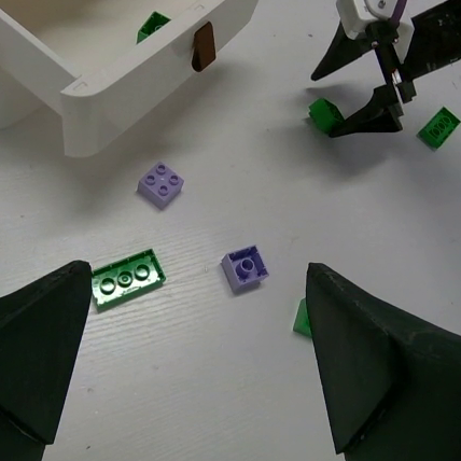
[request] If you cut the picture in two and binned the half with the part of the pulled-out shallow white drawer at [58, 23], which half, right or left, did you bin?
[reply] left
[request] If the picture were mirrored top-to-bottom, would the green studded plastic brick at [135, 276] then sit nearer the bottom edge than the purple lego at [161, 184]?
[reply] no
